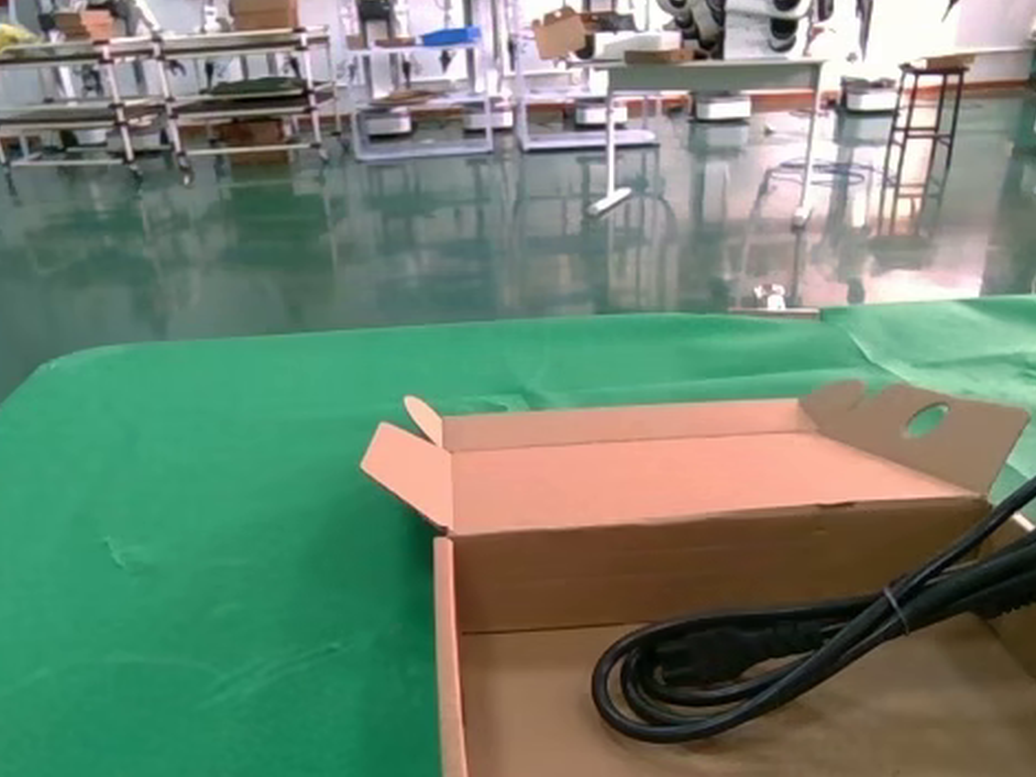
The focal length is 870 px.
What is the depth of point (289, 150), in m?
5.05
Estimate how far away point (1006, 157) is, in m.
4.34
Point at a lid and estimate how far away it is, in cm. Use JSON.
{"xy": [575, 469], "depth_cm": 47.3}
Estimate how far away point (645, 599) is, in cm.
39.8
